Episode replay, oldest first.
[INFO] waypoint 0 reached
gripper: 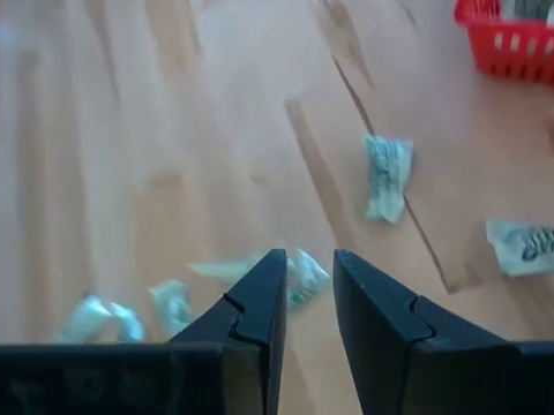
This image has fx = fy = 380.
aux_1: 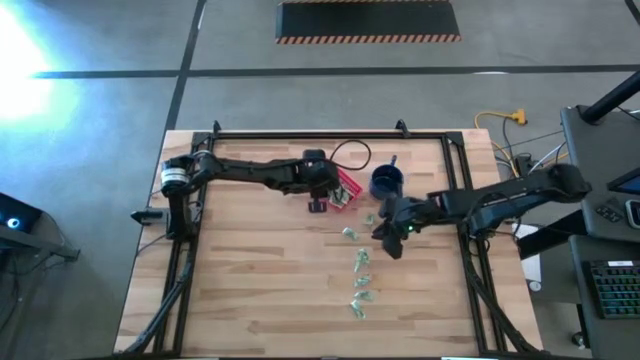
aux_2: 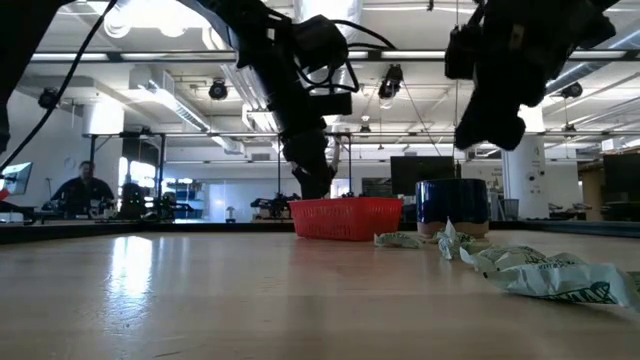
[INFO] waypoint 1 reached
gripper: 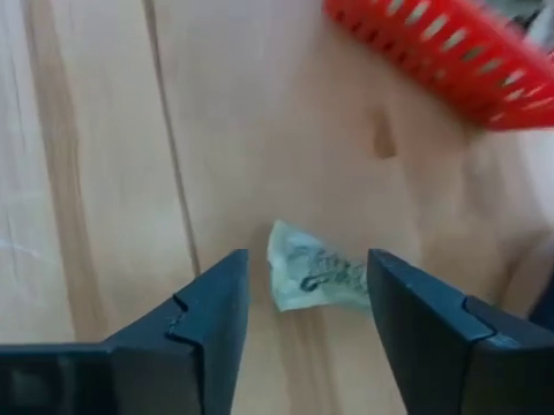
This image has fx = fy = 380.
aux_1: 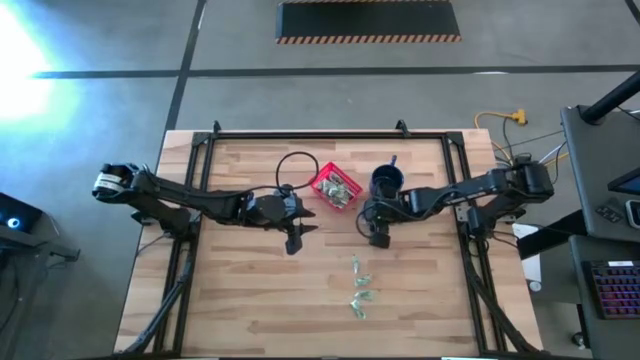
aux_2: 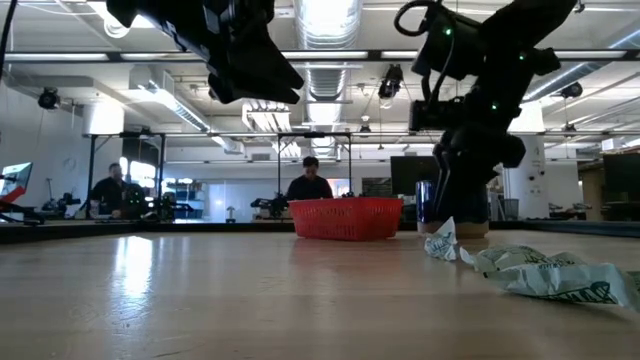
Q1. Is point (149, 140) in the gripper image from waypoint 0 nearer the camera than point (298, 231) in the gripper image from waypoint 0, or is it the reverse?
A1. point (298, 231) in the gripper image from waypoint 0

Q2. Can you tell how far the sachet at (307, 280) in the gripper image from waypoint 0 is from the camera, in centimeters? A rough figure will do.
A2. 20 cm

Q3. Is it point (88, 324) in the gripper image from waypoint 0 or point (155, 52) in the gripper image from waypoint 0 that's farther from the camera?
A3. point (155, 52) in the gripper image from waypoint 0

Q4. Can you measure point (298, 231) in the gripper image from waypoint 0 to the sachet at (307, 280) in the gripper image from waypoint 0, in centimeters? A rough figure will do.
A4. 4 cm

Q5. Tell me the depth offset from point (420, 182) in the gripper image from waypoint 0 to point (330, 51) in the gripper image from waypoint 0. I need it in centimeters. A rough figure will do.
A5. 5 cm

